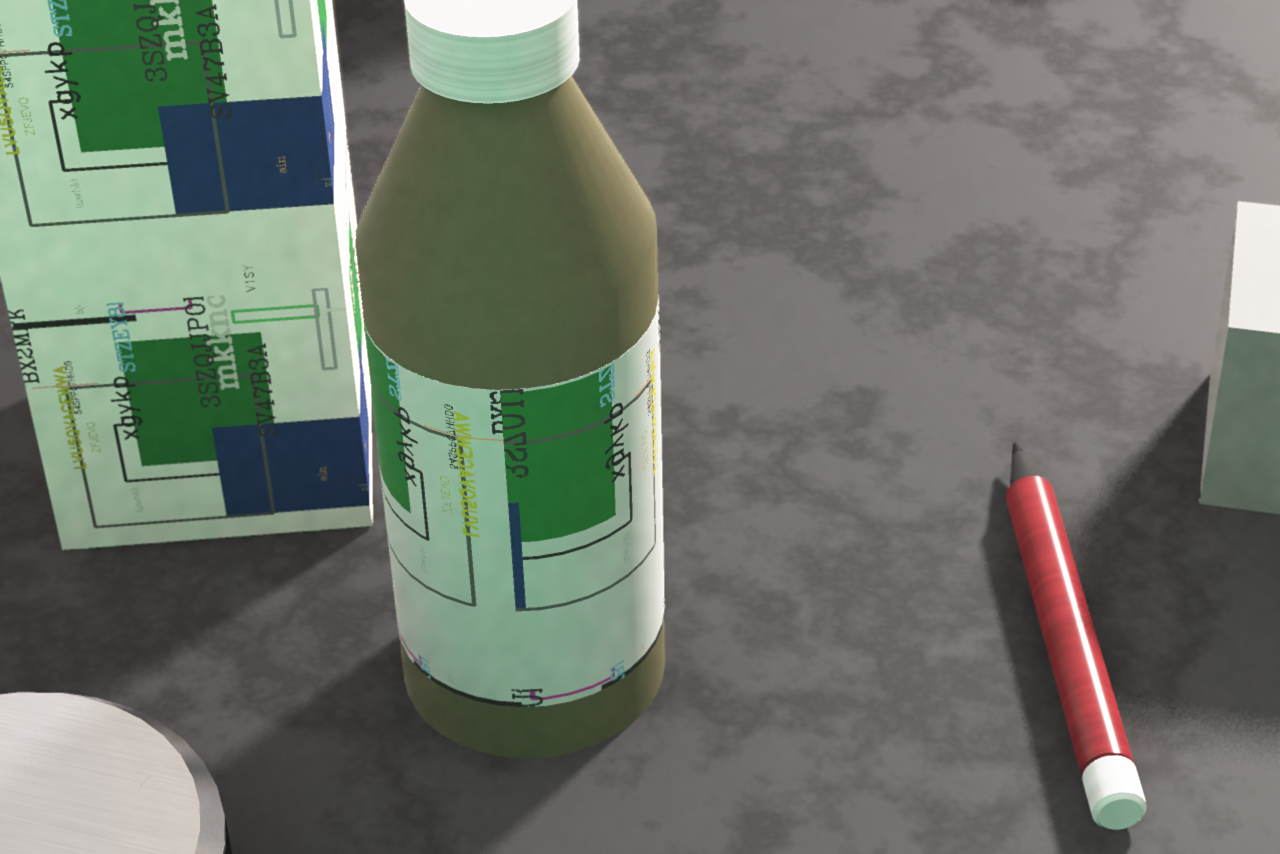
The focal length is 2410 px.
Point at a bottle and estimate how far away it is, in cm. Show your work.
Position in the image: (515, 389)
Edges: (370, 381), (659, 374)
Span in pixels = sqrt((659 - 370)**2 + (381 - 374)**2) = 289 px
True span ~ 5.5 cm
Depth = focal length * true span / span in pixels = 2410 * 5.5 / 289 = 45.9 cm
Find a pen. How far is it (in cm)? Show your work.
Position in the image: (1073, 650)
Edges: (1045, 642), (1093, 628)
Span in pixels = sqrt((1093 - 1045)**2 + (642 - 628)**2) = 50 px
True span ~ 1.0 cm
Depth = focal length * true span / span in pixels = 2410 * 1.0 / 50 = 48.2 cm
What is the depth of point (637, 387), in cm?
45.4
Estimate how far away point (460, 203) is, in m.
0.42
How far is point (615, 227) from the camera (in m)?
0.43
